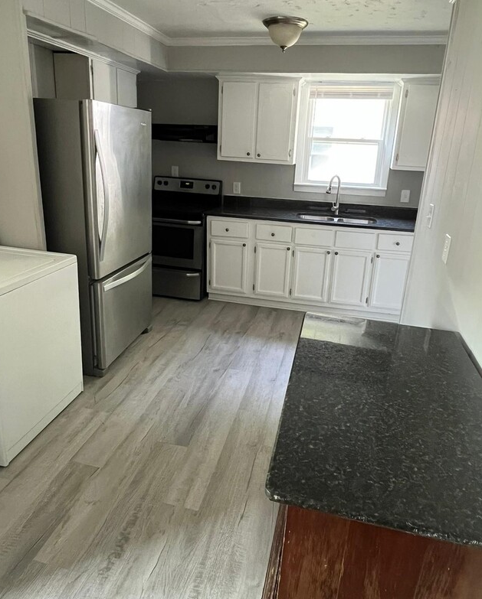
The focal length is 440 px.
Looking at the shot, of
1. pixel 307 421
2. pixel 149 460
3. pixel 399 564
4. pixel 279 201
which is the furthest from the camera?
pixel 279 201

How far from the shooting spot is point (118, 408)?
2.58 metres

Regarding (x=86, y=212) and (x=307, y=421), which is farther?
(x=86, y=212)

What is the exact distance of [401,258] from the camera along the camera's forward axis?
147 inches

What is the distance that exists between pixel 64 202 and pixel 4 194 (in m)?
0.31

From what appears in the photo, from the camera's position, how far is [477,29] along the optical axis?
5.59ft

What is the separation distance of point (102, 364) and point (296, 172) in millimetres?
2657

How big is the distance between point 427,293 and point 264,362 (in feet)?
4.65

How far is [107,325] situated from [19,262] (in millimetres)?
753

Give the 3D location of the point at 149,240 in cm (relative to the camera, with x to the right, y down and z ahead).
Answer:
(-69, -45, 334)

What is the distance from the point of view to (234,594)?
155cm

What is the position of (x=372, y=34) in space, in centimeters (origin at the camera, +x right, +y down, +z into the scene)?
(100, -201, 331)

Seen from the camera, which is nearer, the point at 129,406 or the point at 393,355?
the point at 393,355

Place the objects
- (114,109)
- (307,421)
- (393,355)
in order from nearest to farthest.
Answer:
(307,421), (393,355), (114,109)

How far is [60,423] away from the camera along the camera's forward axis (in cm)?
242

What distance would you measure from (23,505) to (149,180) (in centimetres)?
222

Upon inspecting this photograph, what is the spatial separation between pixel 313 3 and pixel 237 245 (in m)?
2.00

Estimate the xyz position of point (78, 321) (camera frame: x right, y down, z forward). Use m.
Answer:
(-0.94, 0.13, 2.56)

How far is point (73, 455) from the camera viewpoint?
2183 millimetres

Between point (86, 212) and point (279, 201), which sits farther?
point (279, 201)

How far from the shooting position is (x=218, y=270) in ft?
13.9

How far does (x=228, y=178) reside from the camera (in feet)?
14.9

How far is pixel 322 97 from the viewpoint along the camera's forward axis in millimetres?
4099
